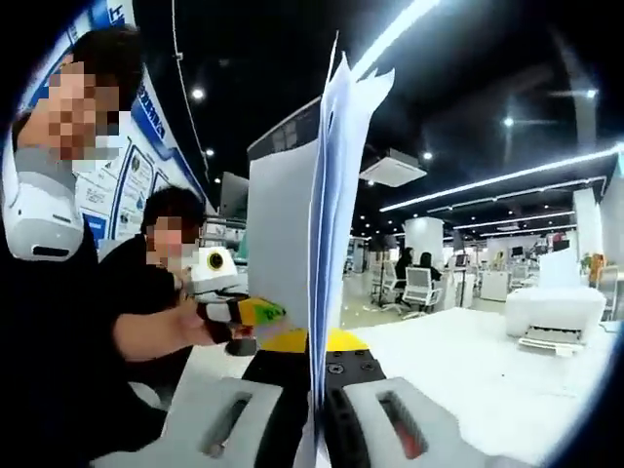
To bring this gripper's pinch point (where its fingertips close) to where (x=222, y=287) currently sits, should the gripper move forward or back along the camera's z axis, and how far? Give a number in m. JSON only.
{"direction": "forward", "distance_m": 0.134}

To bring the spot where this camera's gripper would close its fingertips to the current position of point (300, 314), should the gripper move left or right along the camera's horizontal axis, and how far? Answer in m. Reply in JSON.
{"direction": "left", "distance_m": 0.022}

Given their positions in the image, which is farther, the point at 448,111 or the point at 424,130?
the point at 424,130

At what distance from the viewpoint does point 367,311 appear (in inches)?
142.55

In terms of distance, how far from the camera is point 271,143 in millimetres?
899

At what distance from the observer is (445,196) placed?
172.19 inches

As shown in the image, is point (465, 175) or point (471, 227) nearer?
point (465, 175)

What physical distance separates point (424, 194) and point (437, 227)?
2.00 m

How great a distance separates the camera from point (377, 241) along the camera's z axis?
4.85m

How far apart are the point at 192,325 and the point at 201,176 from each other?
4985 mm

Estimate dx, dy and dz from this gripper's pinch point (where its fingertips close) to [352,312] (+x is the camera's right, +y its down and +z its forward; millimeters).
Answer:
(722, 1348, 3447)

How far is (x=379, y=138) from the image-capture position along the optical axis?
2.83 meters

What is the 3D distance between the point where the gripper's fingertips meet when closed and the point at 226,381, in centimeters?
8.7

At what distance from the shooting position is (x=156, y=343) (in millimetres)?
241

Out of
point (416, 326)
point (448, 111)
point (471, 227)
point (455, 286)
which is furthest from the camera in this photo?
point (471, 227)

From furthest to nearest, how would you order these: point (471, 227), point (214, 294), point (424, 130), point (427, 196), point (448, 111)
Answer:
point (471, 227), point (427, 196), point (424, 130), point (448, 111), point (214, 294)

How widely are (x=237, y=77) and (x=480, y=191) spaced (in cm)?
529.5

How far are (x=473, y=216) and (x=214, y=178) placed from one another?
7.63 meters

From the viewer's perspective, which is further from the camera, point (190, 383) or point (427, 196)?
point (427, 196)

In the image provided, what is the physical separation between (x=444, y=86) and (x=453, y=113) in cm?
50.4

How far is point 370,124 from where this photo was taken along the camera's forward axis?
8.283 ft

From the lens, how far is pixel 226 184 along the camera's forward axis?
60.24 inches

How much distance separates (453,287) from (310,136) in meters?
3.48

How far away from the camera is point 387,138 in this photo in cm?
278.3

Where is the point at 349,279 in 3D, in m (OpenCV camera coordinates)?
(0.983, 1.144, 5.368)

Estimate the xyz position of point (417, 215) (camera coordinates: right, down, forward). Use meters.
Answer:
(3.280, -0.648, 5.812)

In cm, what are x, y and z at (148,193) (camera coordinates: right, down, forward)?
(-200.3, -52.7, 187.5)
